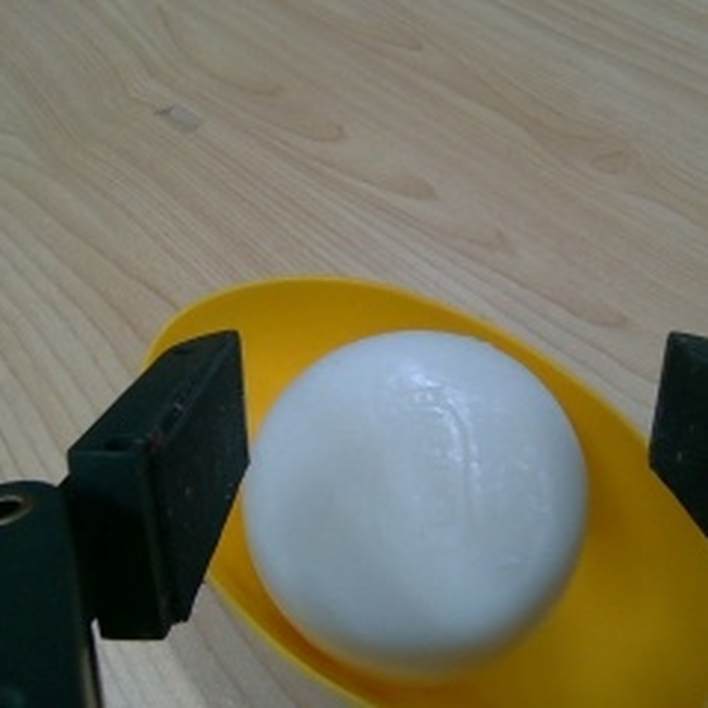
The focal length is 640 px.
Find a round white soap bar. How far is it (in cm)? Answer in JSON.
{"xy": [414, 488], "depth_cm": 11.2}
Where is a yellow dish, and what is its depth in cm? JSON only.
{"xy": [629, 641], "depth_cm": 11.7}
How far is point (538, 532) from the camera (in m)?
0.107
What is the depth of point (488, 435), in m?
0.116
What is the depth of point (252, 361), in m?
0.155
